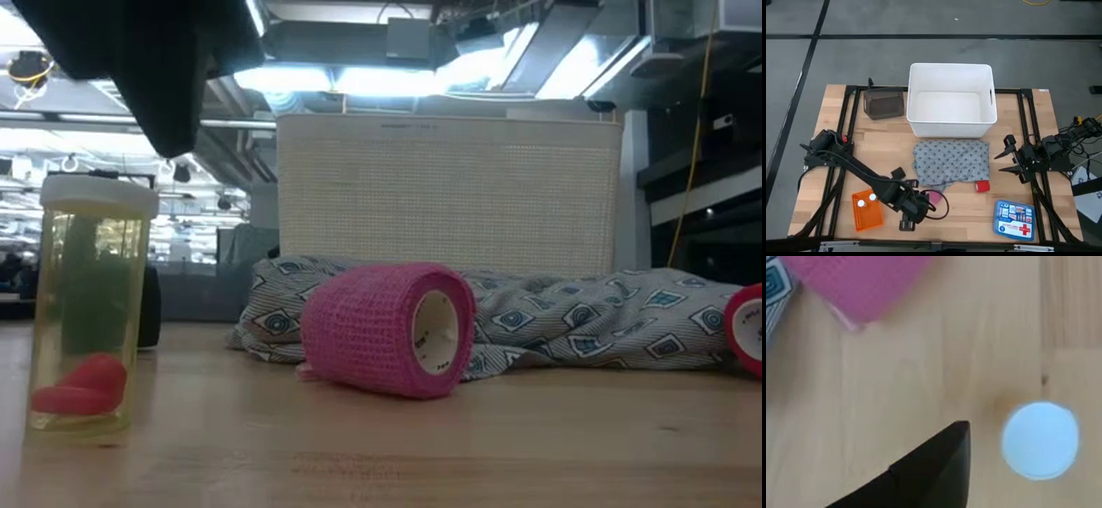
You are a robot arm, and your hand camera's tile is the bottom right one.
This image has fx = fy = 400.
For the small white-capped bottle at pixel 1041,439 versus pixel 918,384, closer to the camera is the small white-capped bottle at pixel 1041,439.
The depth at pixel 803,367 is 19 cm.
From the lens, pixel 893,356 is about 19 cm away.
The image puts pixel 899,438 at a depth of 20 cm.
